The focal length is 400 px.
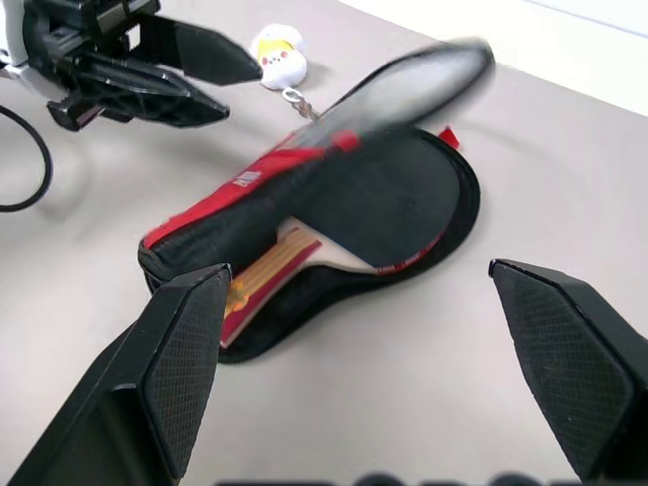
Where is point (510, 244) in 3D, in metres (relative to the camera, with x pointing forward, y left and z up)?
(0.289, -0.141, -0.001)

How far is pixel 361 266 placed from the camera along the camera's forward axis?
25.6 cm

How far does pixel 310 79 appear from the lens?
15.01 inches

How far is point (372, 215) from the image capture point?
0.918 ft

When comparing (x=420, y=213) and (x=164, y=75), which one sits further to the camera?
(x=420, y=213)

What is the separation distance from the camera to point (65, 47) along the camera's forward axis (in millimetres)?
193

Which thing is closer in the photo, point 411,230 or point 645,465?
point 645,465

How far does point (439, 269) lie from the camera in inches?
10.88

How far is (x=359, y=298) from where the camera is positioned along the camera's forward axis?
0.263 m

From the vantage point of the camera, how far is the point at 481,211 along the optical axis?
12.09 inches

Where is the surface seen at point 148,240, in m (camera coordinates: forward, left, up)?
(0.199, 0.084, 0.001)

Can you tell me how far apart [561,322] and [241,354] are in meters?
0.185

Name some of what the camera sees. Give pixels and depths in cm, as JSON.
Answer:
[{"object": "table tennis paddle", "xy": [380, 203], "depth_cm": 28.7}]

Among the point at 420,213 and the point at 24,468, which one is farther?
the point at 420,213

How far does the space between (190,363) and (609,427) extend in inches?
2.83

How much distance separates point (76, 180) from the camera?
1.028 ft

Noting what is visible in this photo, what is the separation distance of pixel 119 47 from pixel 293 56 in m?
0.184
